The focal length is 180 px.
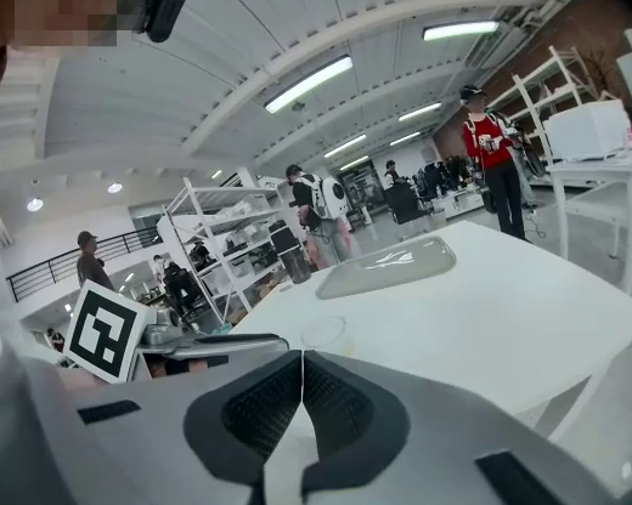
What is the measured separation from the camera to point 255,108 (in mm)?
2326

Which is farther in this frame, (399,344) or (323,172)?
(323,172)

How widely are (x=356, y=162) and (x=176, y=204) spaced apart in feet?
16.006

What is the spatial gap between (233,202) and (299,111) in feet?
5.902

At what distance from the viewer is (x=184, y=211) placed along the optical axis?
2.065m

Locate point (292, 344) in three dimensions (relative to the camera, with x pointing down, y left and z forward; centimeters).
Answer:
(18.9, 4.7, 34.9)

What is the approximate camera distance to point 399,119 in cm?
400.7

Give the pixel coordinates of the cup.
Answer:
(322, 332)

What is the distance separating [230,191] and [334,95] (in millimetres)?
2563

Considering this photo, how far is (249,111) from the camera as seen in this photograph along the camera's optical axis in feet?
7.608

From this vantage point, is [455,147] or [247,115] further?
[455,147]

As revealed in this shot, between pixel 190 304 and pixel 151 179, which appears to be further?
pixel 151 179

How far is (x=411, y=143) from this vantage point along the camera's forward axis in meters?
4.858

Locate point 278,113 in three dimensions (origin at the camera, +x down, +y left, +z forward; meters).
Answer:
(-2.413, 0.607, 2.704)

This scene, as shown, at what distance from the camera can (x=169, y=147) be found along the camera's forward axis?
2.048m

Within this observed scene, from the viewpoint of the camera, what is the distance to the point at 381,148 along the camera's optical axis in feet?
16.532

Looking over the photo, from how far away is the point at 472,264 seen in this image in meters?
0.316

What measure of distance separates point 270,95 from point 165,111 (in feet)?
4.737
